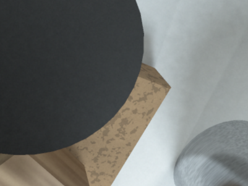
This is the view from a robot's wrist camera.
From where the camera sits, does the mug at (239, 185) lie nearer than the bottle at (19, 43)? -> no
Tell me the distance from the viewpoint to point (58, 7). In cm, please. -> about 4.1 centimetres
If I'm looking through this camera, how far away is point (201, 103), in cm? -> about 22.3 centimetres
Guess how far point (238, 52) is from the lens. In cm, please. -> about 21.2 centimetres
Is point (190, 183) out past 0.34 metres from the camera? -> no
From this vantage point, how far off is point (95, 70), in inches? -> about 1.8 inches
